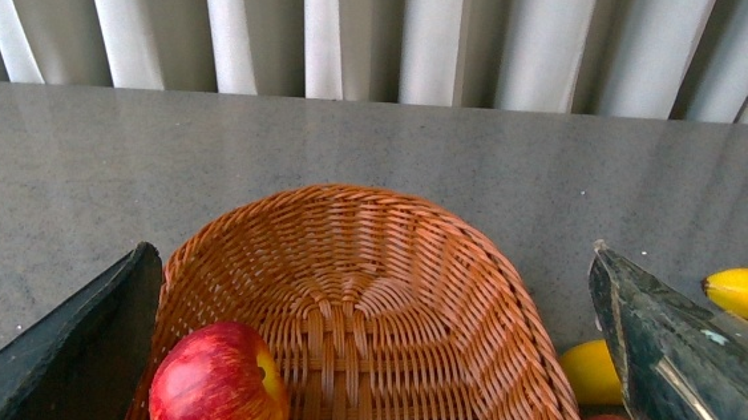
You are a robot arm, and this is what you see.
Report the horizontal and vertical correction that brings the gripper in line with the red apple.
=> Left: 5.9 centimetres, down: 15.3 centimetres.
